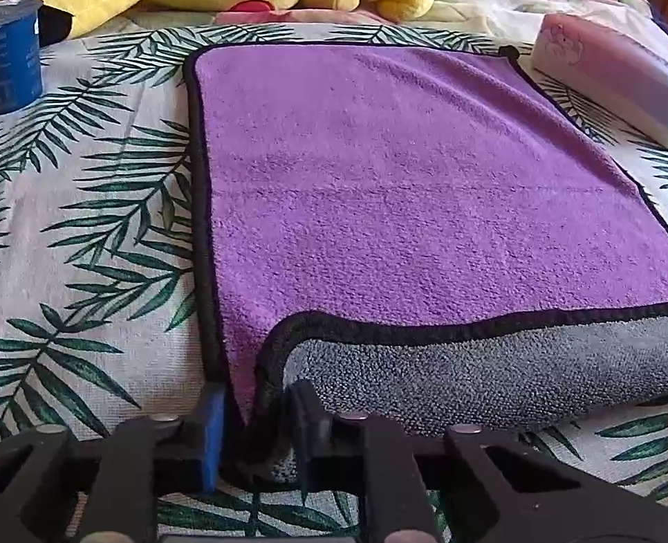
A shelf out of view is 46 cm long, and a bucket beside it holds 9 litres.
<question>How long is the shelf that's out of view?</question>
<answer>46 cm</answer>
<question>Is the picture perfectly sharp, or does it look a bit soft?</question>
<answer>It looks a bit soft, especially on the gripper parts close to the camera.</answer>
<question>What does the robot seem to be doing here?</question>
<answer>Folding a cloth</answer>
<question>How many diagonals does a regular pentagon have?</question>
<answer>A regular pentagon has five diagonals.</answer>
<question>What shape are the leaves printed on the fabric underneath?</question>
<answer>They are feathery palm-like fronds with many long, narrow, pointed leaflets.</answer>
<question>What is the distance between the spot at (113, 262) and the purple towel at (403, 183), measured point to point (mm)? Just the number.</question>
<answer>146</answer>
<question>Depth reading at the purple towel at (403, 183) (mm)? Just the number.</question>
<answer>259</answer>
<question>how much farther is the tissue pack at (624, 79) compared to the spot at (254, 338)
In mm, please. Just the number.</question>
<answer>188</answer>
